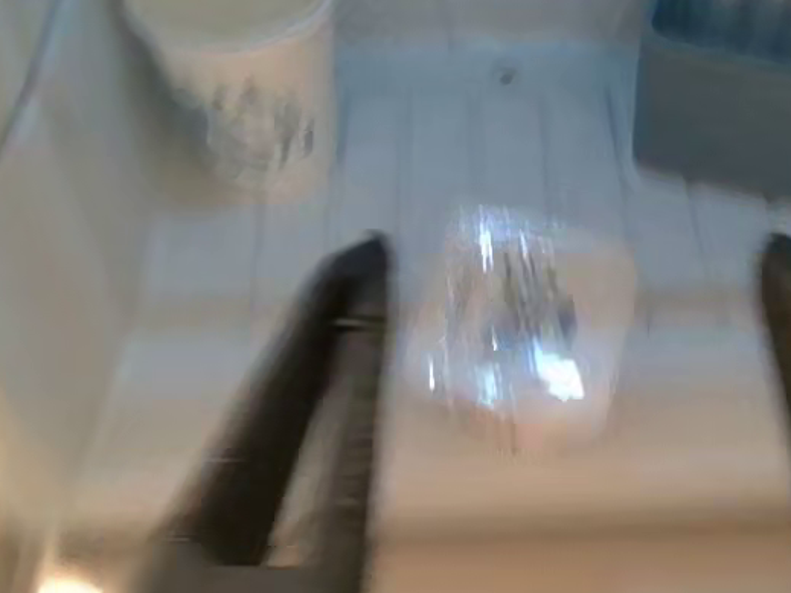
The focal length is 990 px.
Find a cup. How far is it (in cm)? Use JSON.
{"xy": [515, 323], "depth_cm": 30.4}
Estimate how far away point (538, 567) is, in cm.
37.6
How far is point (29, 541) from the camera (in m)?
0.366
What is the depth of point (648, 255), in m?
0.395
